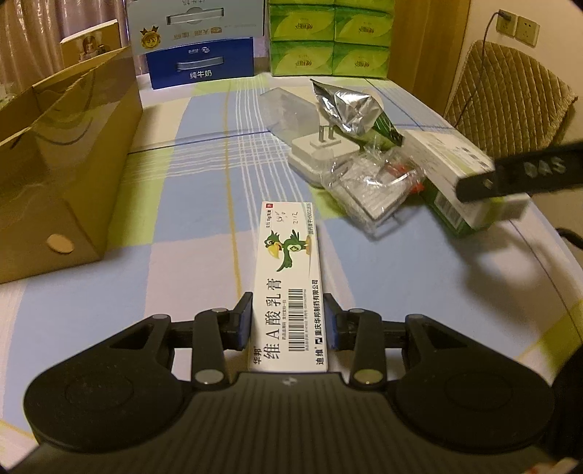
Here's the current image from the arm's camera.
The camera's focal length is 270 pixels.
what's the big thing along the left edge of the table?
an open cardboard box

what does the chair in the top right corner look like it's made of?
it looks like it's made of woven wicker or something similar.

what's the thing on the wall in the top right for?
plugging in electrical devices

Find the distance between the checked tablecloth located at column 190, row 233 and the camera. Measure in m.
0.218 m

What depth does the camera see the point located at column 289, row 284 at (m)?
0.159 m

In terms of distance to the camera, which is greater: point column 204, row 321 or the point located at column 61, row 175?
the point located at column 61, row 175

